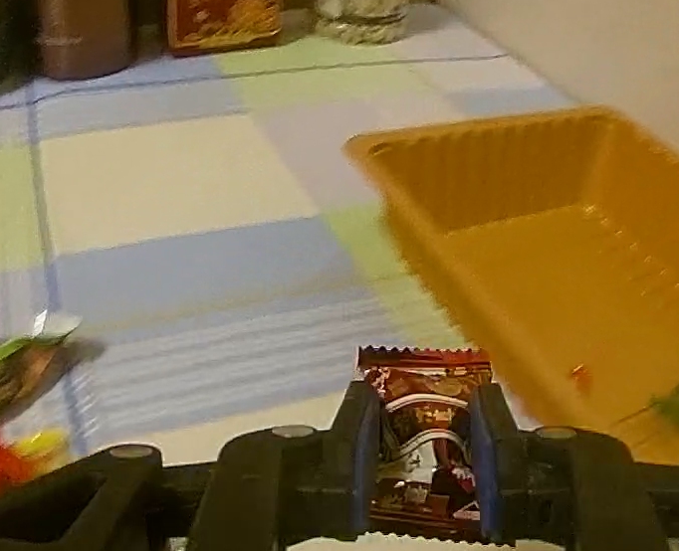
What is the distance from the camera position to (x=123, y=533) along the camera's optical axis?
8.2 cm

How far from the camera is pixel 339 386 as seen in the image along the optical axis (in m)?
0.366

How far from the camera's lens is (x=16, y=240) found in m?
0.435

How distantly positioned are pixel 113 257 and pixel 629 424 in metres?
0.303

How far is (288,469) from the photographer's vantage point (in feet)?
0.331

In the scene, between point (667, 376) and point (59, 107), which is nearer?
point (667, 376)

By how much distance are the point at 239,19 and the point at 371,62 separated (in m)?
0.130

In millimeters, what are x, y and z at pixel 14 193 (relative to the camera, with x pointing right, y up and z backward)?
(-223, 52, -473)

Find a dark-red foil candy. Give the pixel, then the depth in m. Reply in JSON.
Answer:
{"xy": [426, 436], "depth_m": 0.147}

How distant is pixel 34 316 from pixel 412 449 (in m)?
0.301

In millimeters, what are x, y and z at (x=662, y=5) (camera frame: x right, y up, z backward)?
(256, 216, -528)

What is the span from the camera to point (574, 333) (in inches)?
15.95

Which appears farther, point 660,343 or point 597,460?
point 660,343

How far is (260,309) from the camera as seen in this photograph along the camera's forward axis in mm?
404

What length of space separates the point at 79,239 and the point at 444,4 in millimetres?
553

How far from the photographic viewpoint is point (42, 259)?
424mm

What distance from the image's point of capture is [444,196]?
45.5cm

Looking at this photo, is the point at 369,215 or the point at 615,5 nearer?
the point at 369,215
